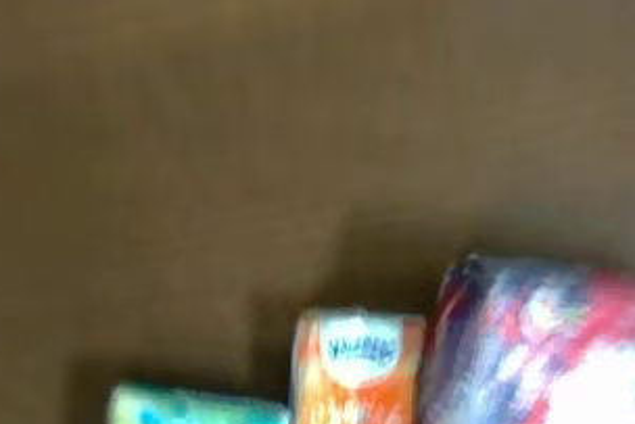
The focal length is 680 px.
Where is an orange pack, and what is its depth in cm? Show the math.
Location: (356, 347)
Edges: (296, 401), (415, 407)
Span in pixels = √((415 − 296)² + (407 − 401)²) = 119 px
Real span ≈ 4.9 cm
Depth = focal length × real span / span in pixels = 680 × 4.9 / 119 = 28.0 cm
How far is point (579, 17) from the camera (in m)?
0.303
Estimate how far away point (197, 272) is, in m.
0.305
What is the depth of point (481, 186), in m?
0.305
